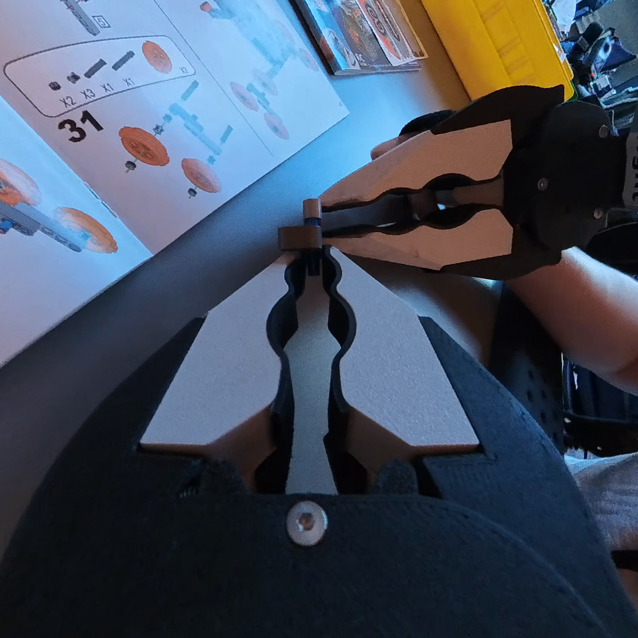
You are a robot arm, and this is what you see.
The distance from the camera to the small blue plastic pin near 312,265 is 13.7 centimeters.
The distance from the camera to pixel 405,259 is 16.3 centimeters.
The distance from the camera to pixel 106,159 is 11.1 centimeters.
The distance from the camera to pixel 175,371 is 8.1 centimeters.
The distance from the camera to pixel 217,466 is 6.4 centimeters.
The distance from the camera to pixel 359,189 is 14.5 centimeters.
